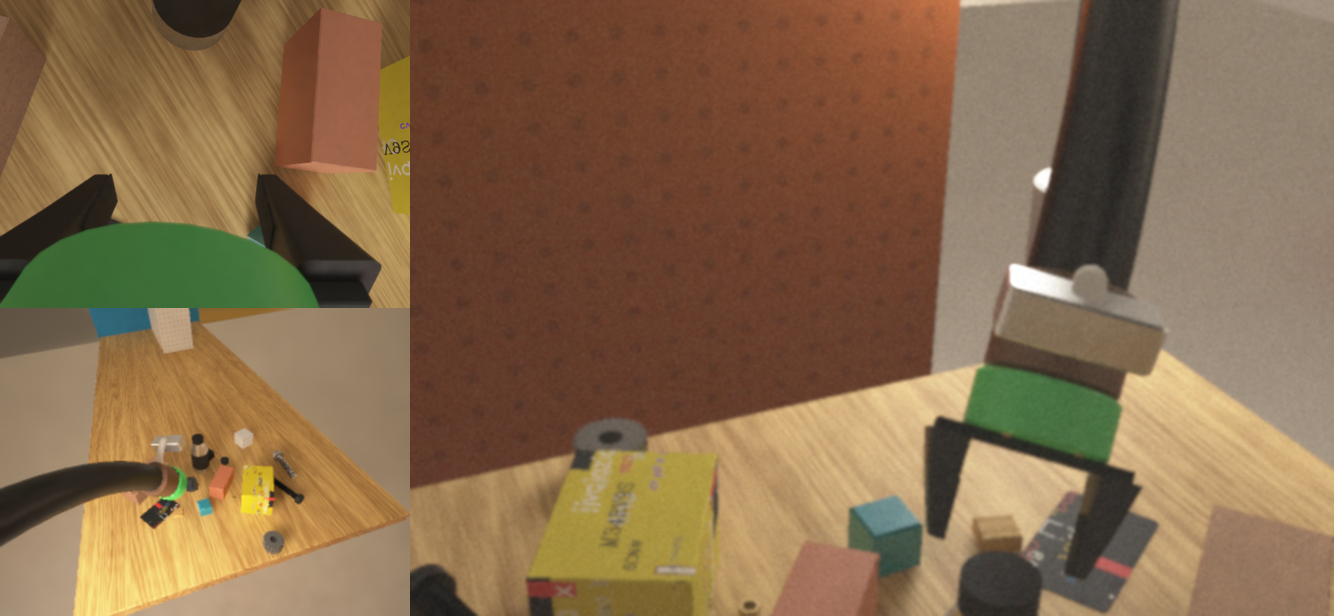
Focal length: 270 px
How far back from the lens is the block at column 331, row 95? 13.0 cm from the camera.
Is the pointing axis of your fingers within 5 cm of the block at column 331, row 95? no
